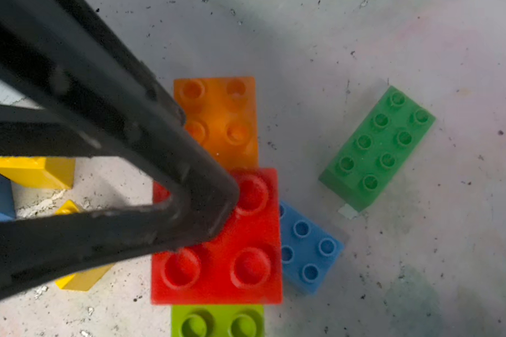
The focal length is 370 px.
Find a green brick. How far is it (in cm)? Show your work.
Pixel: (361, 170)
Edge pixels: (340, 196), (415, 101)
Size in pixels = √((415 - 340)² + (196 - 101)²) = 121 px
Actual size ≈ 6.9 cm
Depth = focal length × actual size / size in pixels = 370 × 6.9 / 121 = 21.1 cm
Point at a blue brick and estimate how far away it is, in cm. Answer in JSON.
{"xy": [313, 249], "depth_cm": 20.9}
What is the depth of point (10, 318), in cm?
22.8
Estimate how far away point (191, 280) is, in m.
0.087
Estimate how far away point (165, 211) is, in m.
0.079
